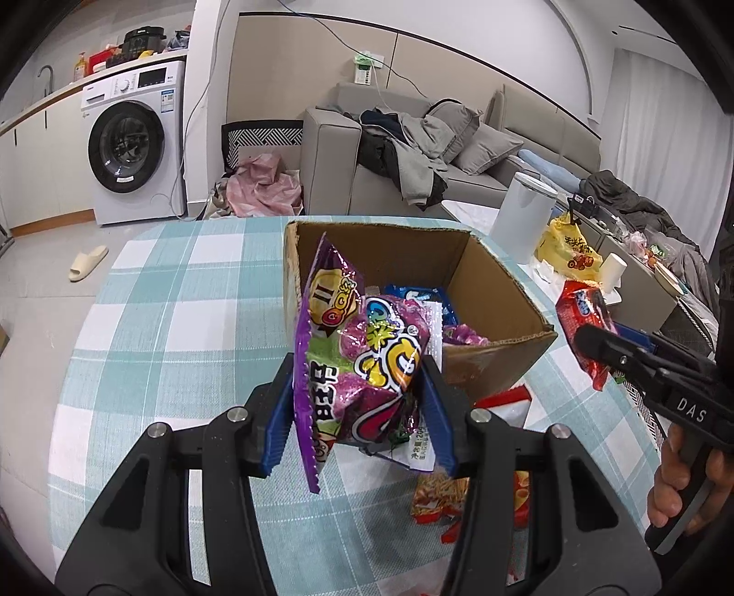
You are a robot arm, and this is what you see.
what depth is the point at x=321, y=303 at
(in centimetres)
Approximately 10.9 centimetres

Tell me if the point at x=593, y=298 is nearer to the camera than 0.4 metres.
Yes

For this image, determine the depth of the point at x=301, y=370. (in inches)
Approximately 3.6 inches

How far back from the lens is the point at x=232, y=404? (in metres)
Approximately 0.260 metres

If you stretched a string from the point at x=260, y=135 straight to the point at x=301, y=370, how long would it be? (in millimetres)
Approximately 2201 millimetres

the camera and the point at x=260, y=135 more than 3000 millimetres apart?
No

